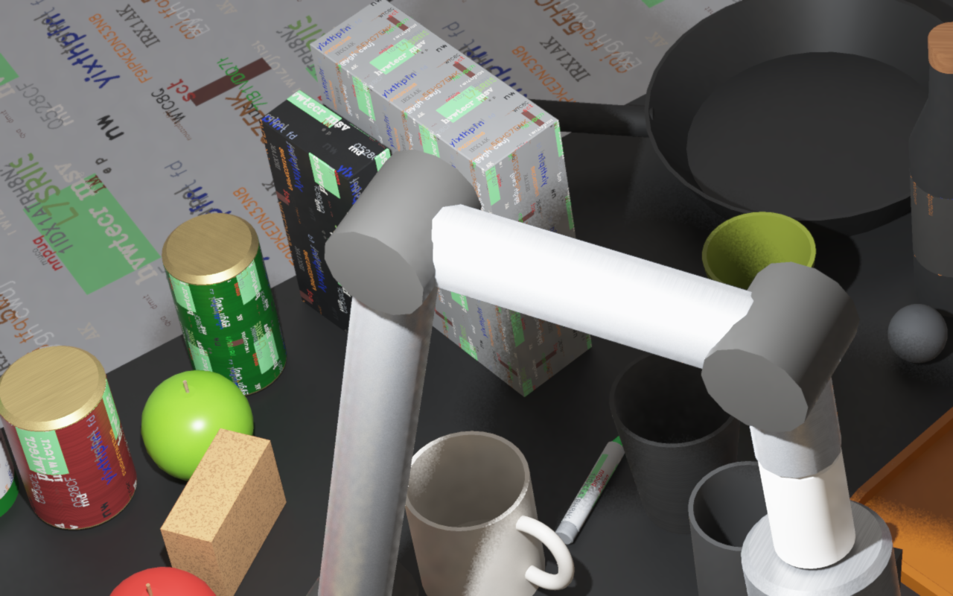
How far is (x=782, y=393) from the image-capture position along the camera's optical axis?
164.6 cm

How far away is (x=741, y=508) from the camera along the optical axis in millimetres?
2090

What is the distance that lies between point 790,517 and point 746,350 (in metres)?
0.127

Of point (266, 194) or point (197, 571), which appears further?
point (266, 194)

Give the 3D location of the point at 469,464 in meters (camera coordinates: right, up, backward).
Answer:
(-0.005, -0.108, -2.138)

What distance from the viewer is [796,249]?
2.234 meters

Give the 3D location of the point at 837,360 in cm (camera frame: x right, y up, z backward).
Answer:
(18.2, -3.1, -166.7)

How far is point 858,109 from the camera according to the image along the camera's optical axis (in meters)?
2.396

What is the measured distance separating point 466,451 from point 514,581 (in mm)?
89

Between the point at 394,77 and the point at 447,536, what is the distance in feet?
1.015

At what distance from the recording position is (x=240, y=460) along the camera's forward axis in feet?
7.084

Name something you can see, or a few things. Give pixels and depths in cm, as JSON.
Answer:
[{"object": "pan", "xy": [785, 110], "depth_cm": 240.5}, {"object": "can", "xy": [225, 300], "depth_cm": 221.2}]

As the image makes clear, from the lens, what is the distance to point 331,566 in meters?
1.958

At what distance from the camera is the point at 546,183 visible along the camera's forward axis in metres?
2.144

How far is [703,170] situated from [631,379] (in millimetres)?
292

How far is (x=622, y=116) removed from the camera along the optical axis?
2.361m

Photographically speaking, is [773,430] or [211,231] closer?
[773,430]

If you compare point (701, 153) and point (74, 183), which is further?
point (74, 183)
